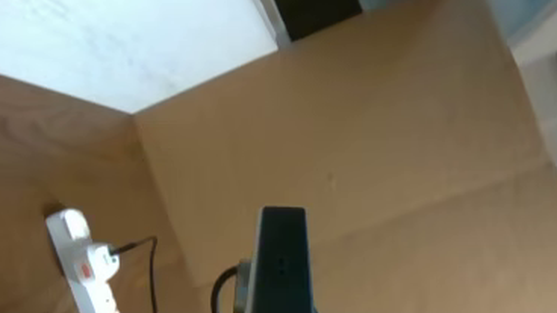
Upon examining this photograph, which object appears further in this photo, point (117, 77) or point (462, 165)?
point (462, 165)

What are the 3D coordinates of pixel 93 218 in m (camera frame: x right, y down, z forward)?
(-0.293, 0.098, 0.765)

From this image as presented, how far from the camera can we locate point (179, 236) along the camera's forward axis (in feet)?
3.439

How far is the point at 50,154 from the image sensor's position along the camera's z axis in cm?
72.4

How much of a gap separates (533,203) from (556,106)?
2.596 m

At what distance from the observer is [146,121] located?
107.6 cm

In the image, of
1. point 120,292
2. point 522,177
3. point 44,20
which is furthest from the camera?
point 522,177

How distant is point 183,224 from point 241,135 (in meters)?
0.228

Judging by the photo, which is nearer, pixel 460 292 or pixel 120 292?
pixel 120 292

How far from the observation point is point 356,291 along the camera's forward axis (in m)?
0.984

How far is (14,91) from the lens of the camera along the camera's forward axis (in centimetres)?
70.2

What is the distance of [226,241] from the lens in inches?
40.65

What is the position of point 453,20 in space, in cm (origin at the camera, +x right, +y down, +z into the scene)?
(33.7, -26.1, 97.8)

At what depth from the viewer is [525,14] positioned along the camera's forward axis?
277.8 cm

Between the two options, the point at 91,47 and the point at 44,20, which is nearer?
the point at 44,20

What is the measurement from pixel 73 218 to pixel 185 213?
0.400 meters

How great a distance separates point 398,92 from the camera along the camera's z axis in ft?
3.246

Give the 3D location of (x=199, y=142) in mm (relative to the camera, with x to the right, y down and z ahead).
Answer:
(-170, -27, 1054)

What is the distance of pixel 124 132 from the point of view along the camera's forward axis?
1.015 m

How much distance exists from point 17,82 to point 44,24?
0.153 metres

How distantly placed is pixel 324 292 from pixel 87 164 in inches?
20.62

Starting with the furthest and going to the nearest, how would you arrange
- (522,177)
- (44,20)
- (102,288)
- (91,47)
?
(522,177) > (91,47) > (102,288) > (44,20)

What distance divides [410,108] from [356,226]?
0.257m
